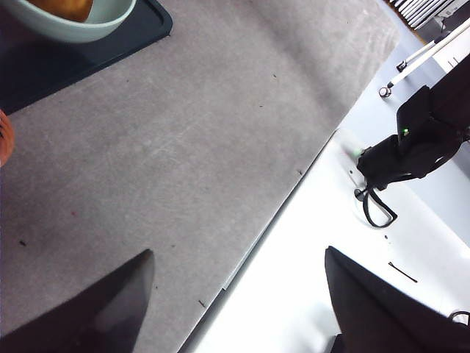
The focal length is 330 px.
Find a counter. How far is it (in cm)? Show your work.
Location: (184, 162)
Edge pixels: (76, 83), (268, 221)
Apparent size = sqrt((268 - 76)^2 + (221 - 83)^2) = 236 px
Physical size ≈ 25.3 cm
Depth = focal length * physical size / apparent size = 330 * 25.3 / 236 = 35.4 cm
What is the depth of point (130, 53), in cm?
38.8
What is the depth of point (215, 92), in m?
0.435
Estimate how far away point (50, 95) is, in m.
0.321
